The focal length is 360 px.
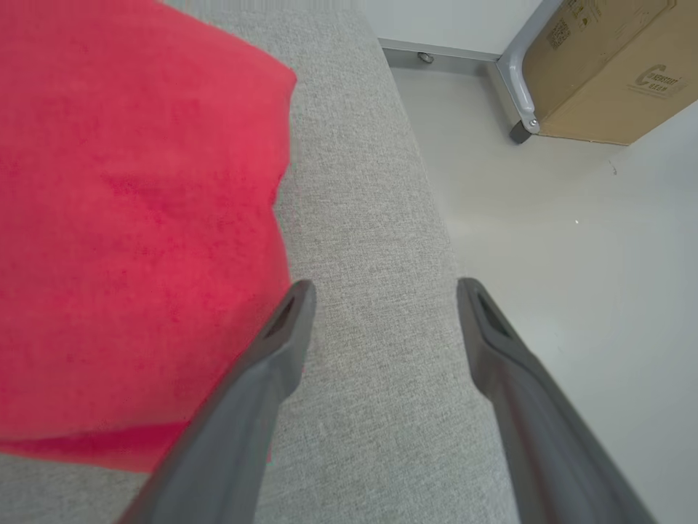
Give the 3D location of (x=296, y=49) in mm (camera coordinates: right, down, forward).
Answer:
(-30, -124, 207)

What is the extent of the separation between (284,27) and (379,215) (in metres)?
0.130

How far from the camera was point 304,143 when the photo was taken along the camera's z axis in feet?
0.612

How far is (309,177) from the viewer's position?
18.1 cm

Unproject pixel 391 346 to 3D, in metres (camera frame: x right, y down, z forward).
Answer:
(0.020, 0.039, 0.162)

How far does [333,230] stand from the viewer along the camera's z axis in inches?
6.89

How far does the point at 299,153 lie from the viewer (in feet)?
0.603

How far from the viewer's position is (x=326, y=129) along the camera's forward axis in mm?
193

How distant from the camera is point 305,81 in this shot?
0.201 meters

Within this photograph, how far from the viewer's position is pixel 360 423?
0.491 ft

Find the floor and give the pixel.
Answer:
(634, 328)

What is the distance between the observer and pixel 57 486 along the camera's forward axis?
4.61 inches
